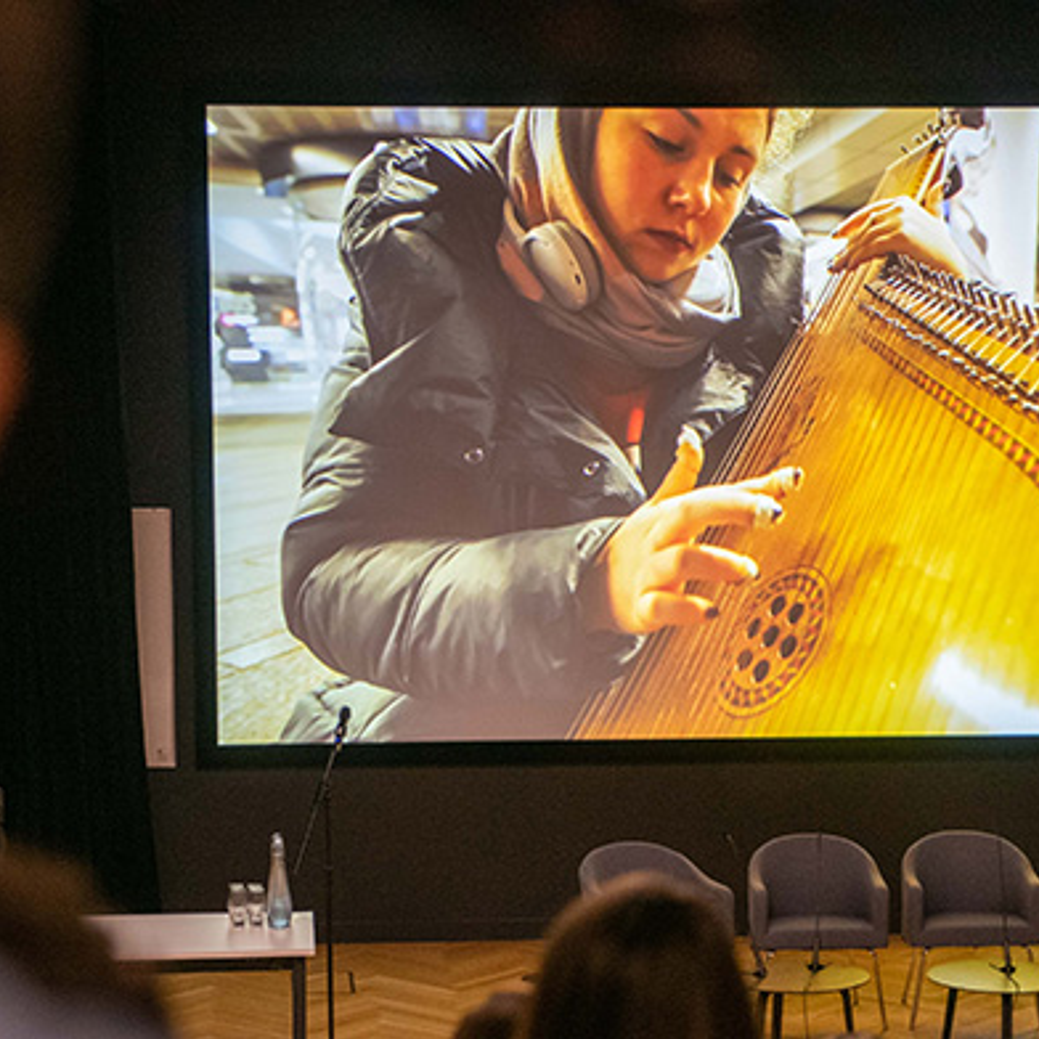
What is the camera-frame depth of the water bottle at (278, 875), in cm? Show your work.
Edges: (278, 832), (278, 931)
Actual size across the view: about 33.1 cm
Apparent size = 931 - 832 = 99 px
Focal length: about 1630 px
Distance from the camera = focal length * actual size / apparent size = 1630 * 33.1 / 99 = 545.0 cm
